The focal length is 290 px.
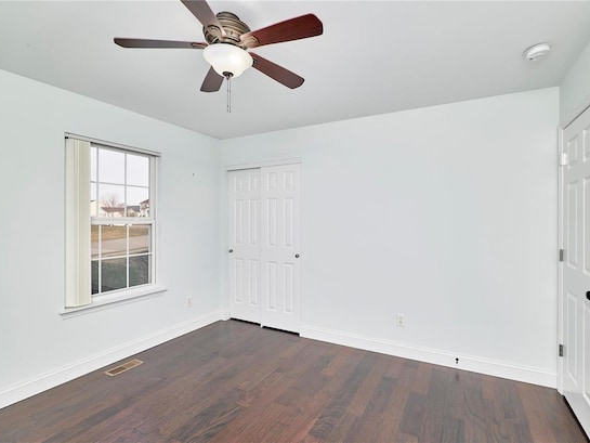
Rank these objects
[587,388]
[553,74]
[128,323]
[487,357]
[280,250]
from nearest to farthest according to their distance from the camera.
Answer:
[587,388] → [553,74] → [487,357] → [128,323] → [280,250]

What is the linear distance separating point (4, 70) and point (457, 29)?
10.7ft

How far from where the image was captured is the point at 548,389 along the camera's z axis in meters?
2.30

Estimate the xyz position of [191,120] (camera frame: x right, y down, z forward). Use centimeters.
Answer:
(-120, -117, 349)

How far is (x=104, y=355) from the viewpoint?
2981 mm

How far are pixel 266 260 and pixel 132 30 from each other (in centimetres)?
275

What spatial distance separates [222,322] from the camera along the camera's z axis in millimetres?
4163

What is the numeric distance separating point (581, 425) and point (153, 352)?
147 inches

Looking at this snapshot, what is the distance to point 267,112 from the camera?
10.2ft

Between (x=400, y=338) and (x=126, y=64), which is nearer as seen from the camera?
(x=126, y=64)

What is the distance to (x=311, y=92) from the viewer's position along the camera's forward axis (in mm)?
2613

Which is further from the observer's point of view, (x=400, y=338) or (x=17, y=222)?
(x=400, y=338)

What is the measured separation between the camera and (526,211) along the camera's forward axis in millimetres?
2443

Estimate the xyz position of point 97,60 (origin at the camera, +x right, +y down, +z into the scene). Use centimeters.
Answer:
(-141, -116, 221)

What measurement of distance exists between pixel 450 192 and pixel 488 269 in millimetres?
793

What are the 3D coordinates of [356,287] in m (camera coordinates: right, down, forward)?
(0.71, 0.75, 3.26)

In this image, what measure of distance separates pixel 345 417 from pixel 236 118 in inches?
120

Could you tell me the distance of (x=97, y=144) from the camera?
9.99ft

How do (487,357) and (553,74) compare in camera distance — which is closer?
(553,74)

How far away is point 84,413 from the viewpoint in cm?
226

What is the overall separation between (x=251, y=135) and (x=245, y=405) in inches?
123

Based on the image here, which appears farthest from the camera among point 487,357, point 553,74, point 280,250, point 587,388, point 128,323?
point 280,250

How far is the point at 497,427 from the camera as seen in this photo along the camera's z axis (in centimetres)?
192
